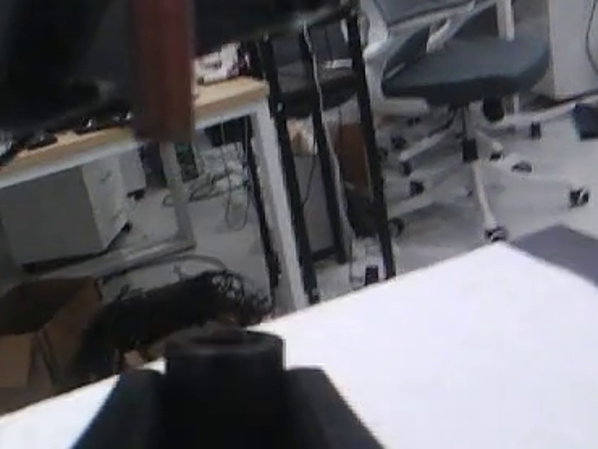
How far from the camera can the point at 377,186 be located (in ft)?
7.731

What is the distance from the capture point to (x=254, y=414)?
0.107m

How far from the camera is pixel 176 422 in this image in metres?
0.107

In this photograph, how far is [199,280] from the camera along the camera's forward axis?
218.4 cm

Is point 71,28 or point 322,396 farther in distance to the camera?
point 71,28

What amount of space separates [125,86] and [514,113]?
3.394 m

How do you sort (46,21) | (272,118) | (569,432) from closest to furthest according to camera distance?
1. (46,21)
2. (569,432)
3. (272,118)

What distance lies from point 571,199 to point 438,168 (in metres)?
0.500

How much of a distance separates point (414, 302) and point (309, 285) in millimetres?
1361

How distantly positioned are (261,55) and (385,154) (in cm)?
134.2

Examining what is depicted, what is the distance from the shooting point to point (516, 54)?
2.549 meters

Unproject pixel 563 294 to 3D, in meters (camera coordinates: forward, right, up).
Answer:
(0.701, 0.222, -0.059)

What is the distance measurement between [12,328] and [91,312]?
0.729 ft

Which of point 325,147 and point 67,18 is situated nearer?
point 67,18

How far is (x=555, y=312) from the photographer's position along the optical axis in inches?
26.59

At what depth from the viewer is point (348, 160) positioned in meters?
2.639

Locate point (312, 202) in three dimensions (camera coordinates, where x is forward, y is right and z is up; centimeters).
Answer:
(248.2, 4.2, 6.8)

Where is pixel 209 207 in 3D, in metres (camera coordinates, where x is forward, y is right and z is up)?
(3.311, -0.378, 0.071)

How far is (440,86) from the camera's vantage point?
242.5 cm

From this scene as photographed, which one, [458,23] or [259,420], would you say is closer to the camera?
[259,420]

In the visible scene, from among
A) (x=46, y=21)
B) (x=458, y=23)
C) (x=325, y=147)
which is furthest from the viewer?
(x=458, y=23)

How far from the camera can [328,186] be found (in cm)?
246.9

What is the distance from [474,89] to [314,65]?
0.511 m
